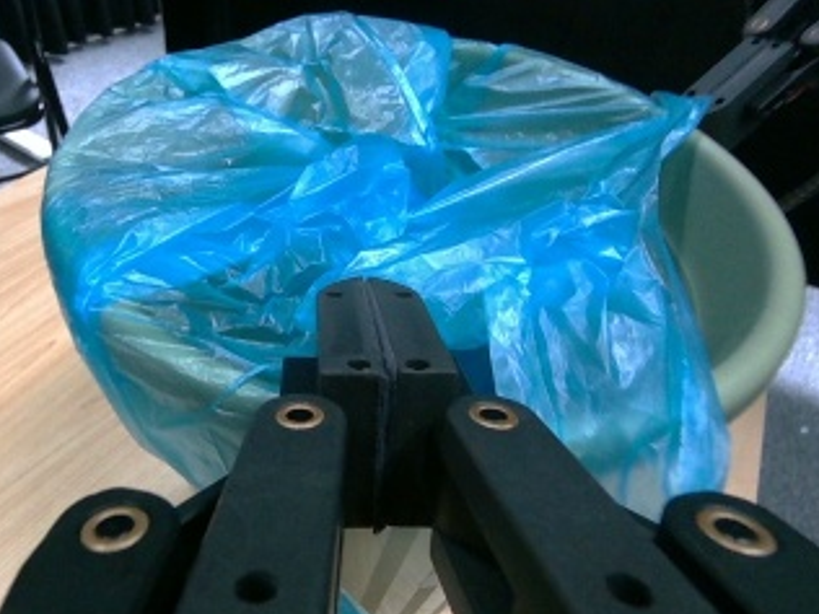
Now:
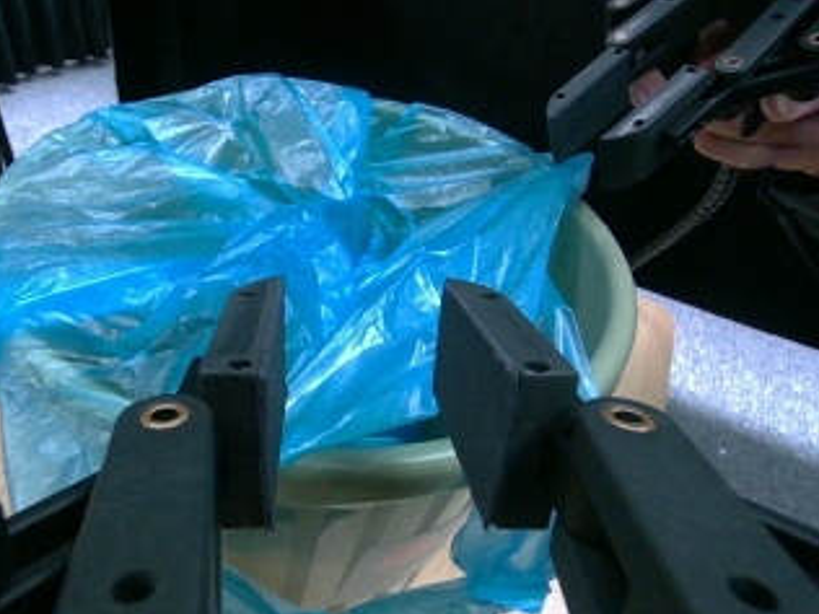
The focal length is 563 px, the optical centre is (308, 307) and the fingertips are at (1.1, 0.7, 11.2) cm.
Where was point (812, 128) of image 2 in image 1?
out of view
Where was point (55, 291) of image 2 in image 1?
[153, 245]
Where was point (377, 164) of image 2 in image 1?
[456, 117]
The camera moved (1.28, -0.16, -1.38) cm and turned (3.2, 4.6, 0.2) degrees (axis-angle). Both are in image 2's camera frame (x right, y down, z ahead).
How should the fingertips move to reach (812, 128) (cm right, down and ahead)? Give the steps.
Match in image 1: out of view, so can't triangulate
Depth by eye ≈ 23.4 cm
Right of the camera ≈ 21.1 cm
Down from the camera ≈ -7.5 cm
Offset = (right, down, depth) - fingertips = (21.1, -7.5, 23.4) - (1.1, 0.7, 11.2) = (20.0, -8.2, 12.2) cm
Between the fingers? no
